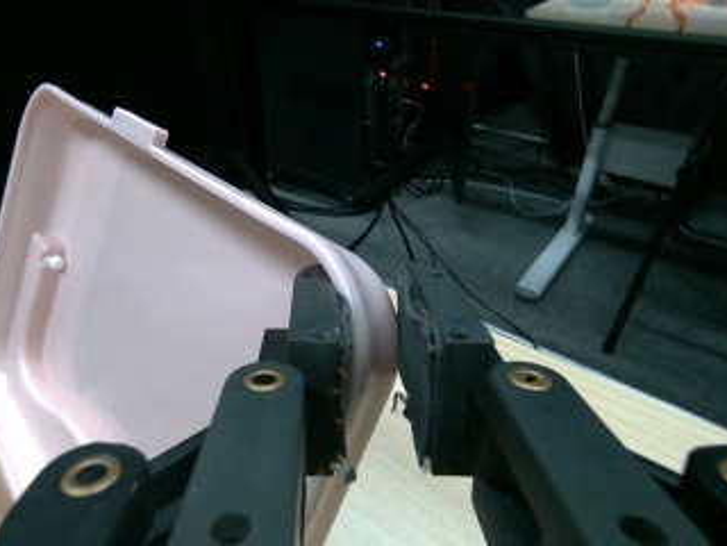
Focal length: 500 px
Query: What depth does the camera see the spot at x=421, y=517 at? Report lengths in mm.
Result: 317 millimeters
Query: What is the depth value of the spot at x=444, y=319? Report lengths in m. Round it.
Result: 0.08 meters
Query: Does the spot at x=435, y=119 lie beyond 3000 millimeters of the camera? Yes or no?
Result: no
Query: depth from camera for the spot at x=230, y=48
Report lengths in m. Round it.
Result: 1.39 meters
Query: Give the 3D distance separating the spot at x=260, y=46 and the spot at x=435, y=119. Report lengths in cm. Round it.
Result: 78 centimeters
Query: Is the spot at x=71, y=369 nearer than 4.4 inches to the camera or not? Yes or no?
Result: no
